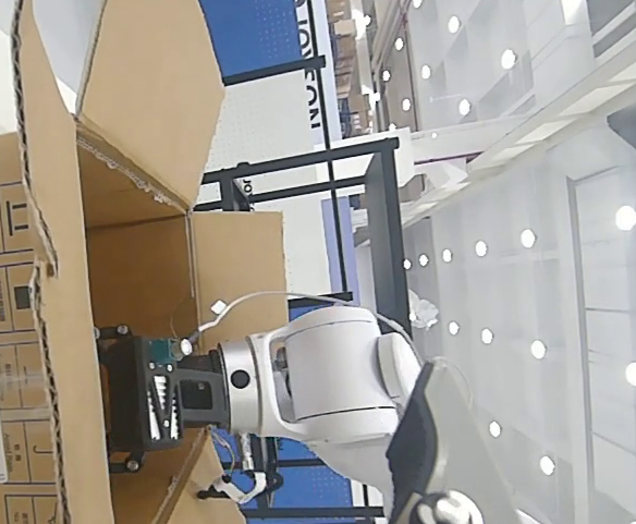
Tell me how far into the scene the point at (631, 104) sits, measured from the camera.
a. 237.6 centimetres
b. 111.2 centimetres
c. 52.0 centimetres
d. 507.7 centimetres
d
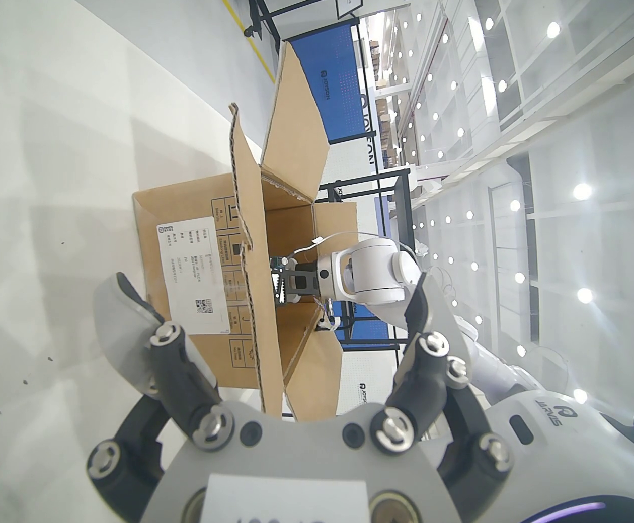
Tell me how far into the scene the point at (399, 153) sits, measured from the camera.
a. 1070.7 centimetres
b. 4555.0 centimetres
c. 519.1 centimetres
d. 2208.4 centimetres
c
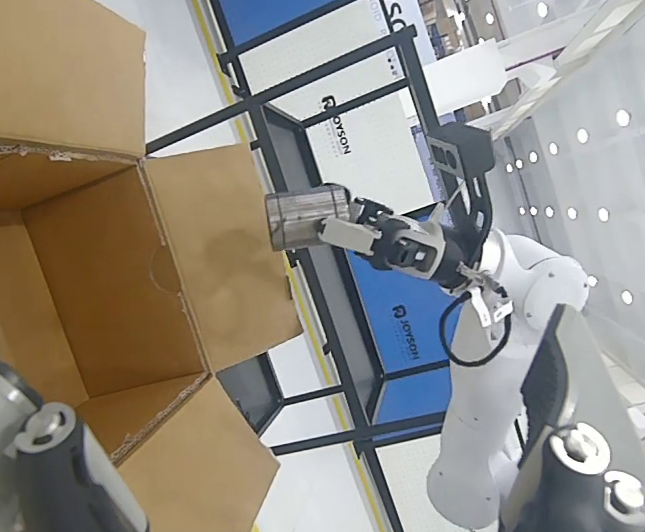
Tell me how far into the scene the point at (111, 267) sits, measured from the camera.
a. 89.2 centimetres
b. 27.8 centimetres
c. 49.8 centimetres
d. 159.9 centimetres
c
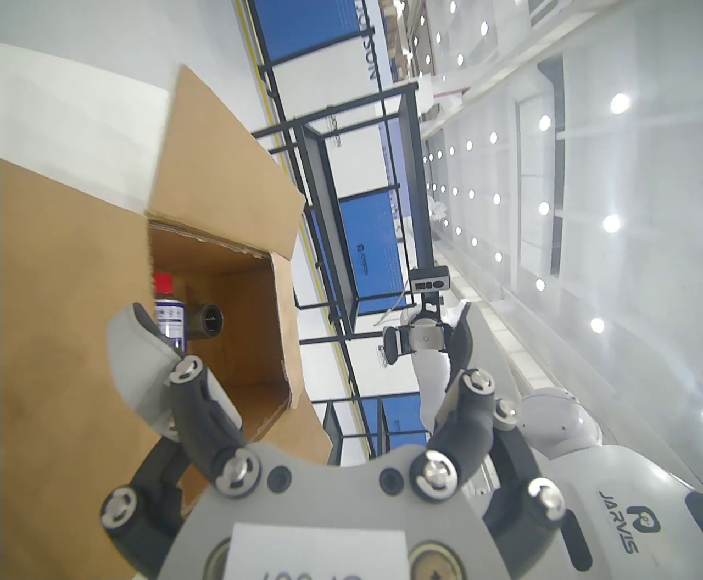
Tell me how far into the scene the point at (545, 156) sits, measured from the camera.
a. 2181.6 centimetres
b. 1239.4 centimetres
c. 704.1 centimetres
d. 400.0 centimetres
d
